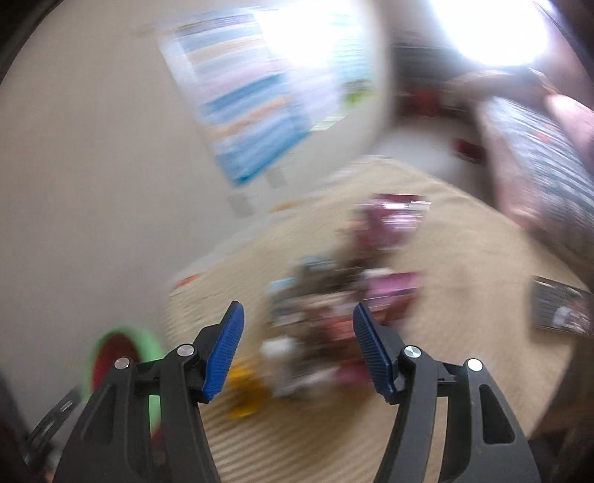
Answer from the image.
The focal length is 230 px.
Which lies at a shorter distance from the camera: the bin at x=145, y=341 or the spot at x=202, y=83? bin at x=145, y=341
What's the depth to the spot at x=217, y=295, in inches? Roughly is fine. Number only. 14
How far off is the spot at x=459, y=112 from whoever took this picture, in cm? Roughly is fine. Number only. 145
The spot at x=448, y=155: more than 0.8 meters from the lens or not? Yes.
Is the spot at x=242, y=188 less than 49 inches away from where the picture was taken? Yes.
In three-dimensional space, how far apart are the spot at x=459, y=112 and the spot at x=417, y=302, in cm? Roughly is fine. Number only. 230
